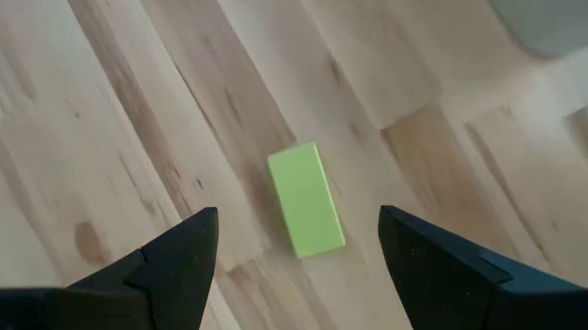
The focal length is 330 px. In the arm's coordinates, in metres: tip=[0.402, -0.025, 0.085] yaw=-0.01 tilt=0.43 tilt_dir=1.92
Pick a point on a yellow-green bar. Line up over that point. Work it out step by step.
Yellow-green bar: at (305, 202)
Spot straight below the gripper: (311, 202)
Error right in the picture ≈ -0.003 m
Error up in the picture ≈ 0.000 m
Picture right, in the arm's axes = (cos(yaw), sin(yaw)) = (cos(-0.01), sin(-0.01)) = (1.000, -0.010)
Picture up, in the arm's axes = (-sin(yaw), cos(yaw)) = (0.010, 1.000)
Move = error right × picture right + error up × picture up = -0.003 × (1.000, -0.010) + 0.000 × (0.010, 1.000) = (-0.003, 0.000) m
Target = tip + move = (0.402, -0.025) + (-0.003, 0.000) = (0.399, -0.025) m
Length of the move = √((-0.003)² + 0.000²) = 0.003 m
Lined up already (within 0.02 m)? 0.003 < 0.02, so yes
